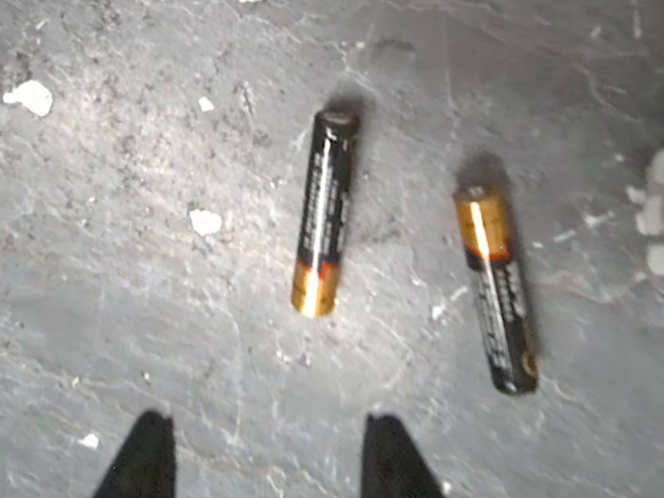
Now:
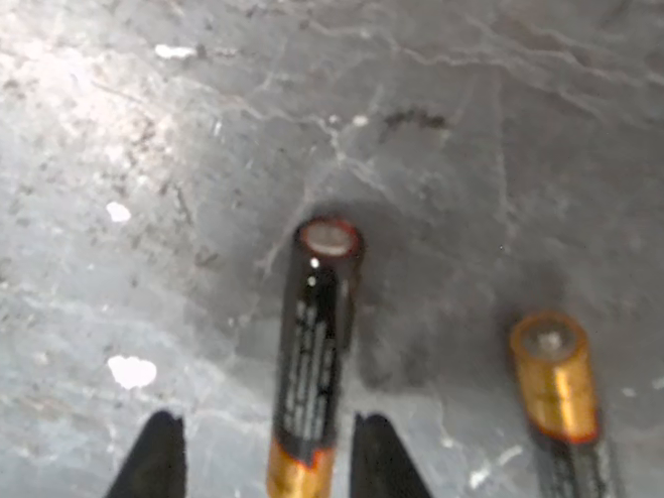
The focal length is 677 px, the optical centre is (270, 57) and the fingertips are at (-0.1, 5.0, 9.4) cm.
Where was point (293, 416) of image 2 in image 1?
[310, 237]
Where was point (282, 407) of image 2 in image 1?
[303, 233]
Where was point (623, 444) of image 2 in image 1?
[536, 284]
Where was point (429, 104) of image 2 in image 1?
[402, 35]
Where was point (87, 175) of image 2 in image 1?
[187, 79]
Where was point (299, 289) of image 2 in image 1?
[317, 149]
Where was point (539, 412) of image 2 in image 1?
[469, 239]
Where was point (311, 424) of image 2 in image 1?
[322, 242]
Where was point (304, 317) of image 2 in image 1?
[319, 164]
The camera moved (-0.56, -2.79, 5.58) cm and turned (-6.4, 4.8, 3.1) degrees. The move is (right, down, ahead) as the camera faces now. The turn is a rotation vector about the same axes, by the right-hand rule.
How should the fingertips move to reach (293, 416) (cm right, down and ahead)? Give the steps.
Same point in image 1: (310, 237)
Lens distortion: small
Corrected for the turn = (310, 237) rotated by (6.4, -4.8, -3.1) degrees = (260, 157)
Disparity in y = 157 - 416 = -259 px
Pixels from centre = 157 - 57 = 100 px
Depth = (focal length * move down - pixels from centre * move ahead) / disparity = (677 * (-2.79) - 100 * 5.58) / (-259) = (-1888.83 - 558) / (-259) = -2446.83 / (-259) = 9.4 cm
Right of the camera: about 0.3 cm
Down from the camera: about 4.7 cm
Offset = (right, down, depth) - fingertips = (0.3, 4.7, 9.4) - (-0.1, 5.0, 9.4) = (0.4, -0.3, 0.0) cm
Would closing now pinch that exact spot? yes
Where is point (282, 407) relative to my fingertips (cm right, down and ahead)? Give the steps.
Same point in image 1: (303, 233)
Lens distortion: small
Corrected for the turn = (303, 233) rotated by (6.4, -4.8, -3.1) degrees = (253, 154)
Disparity in y = 154 - 407 = -253 px
Pixels from centre = 154 - 57 = 97 px
Depth = (focal length * move down - pixels from centre * move ahead) / disparity = (677 * (-2.79) - 97 * 5.58) / (-253) = (-1888.83 - 541.26) / (-253) = -2430.09 / (-253) = 9.6 cm
Right of the camera: about 0.2 cm
Down from the camera: about 4.7 cm
Offset = (right, down, depth) - fingertips = (0.2, 4.7, 9.6) - (-0.1, 5.0, 9.4) = (0.3, -0.3, 0.2) cm
Would closing now pinch that exact spot? yes
